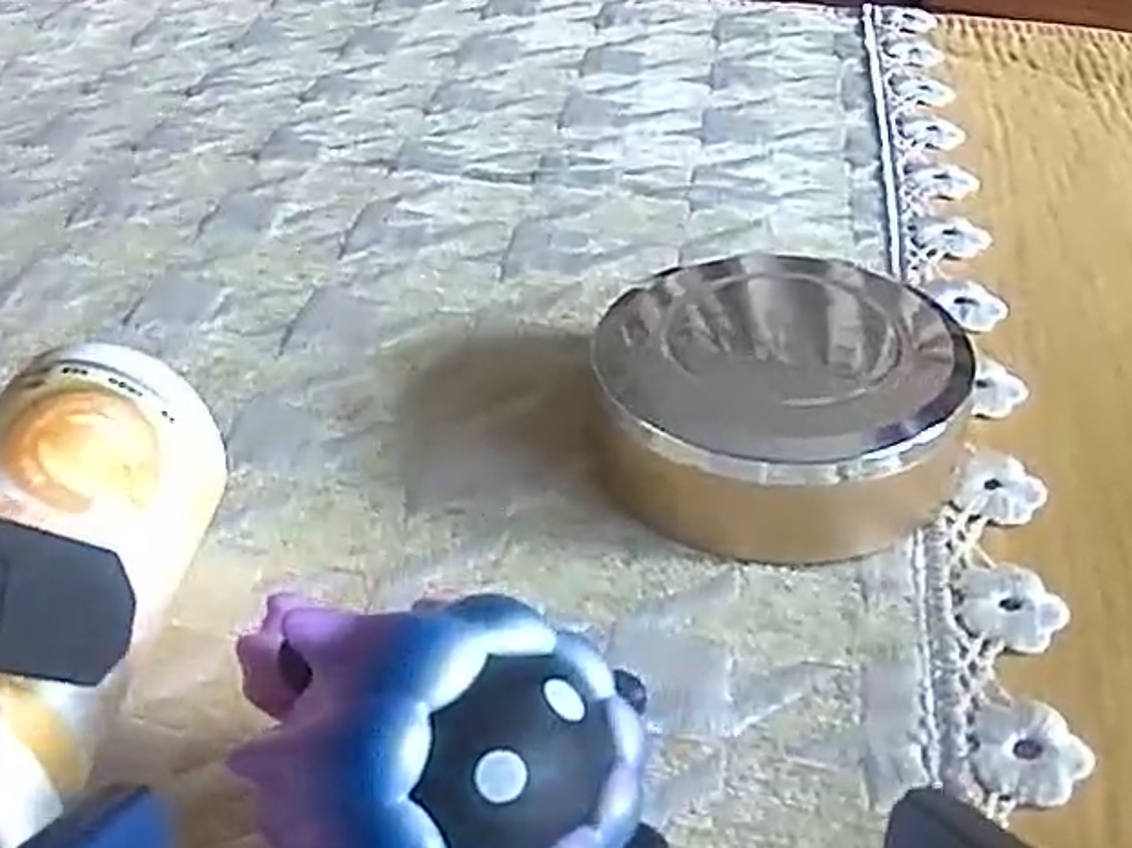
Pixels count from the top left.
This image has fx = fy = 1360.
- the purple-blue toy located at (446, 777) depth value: 157 millimeters
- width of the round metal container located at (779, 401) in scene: 69 millimeters
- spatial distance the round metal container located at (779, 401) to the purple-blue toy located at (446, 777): 118 millimeters
